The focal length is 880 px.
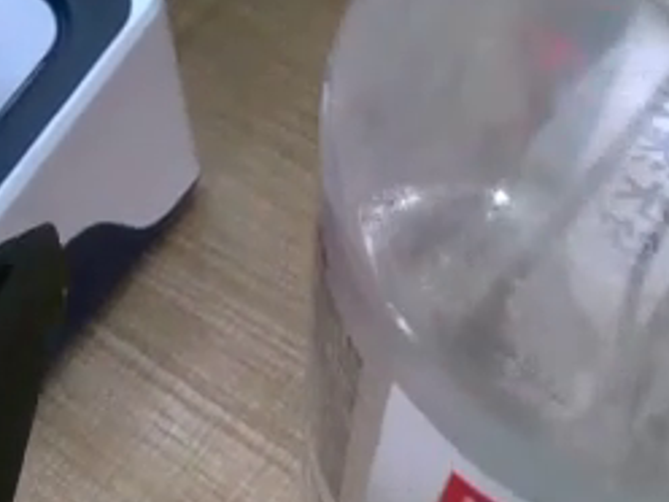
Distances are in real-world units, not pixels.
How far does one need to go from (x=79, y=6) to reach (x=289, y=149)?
0.083 metres

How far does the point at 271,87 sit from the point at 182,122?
5.7cm

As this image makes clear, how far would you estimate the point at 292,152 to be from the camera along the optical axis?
0.251 m

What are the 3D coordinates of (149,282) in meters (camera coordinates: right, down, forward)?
(-0.047, 0.008, 0.226)

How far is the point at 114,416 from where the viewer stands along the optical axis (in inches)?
8.16

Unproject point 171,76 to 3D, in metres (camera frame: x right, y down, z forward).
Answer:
(-0.036, -0.039, 0.198)

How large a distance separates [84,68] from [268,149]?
8.3 centimetres

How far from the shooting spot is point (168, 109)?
0.203 meters

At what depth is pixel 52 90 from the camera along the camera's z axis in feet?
0.565

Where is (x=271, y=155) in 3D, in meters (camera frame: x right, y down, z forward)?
(-0.018, -0.027, 0.249)

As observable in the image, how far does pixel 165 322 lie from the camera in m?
0.221

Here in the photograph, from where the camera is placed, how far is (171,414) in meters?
0.208

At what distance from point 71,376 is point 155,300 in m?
0.028

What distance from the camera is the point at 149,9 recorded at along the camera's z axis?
182 mm

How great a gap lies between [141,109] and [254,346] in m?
0.064

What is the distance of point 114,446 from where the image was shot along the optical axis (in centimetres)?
20.4

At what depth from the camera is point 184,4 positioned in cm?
27.5
